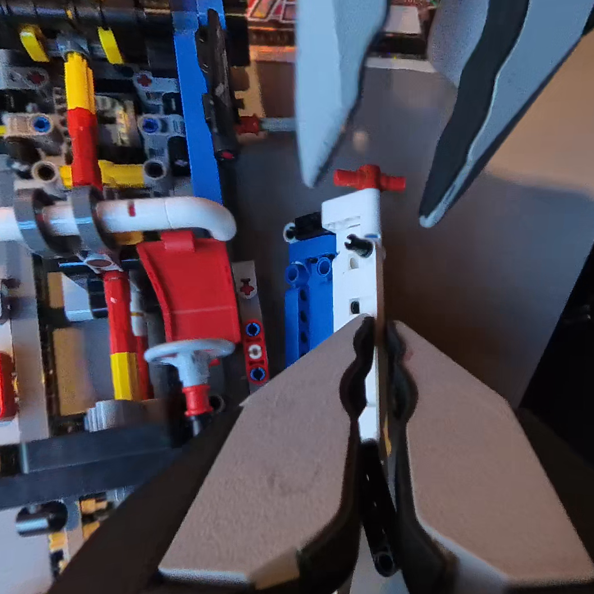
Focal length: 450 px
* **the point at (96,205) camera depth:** 5.4 in
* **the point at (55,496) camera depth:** 4.8 in
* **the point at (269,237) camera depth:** 7.8 in
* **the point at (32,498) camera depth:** 4.8 in
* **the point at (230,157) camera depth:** 6.1 in
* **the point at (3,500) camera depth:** 4.8 in
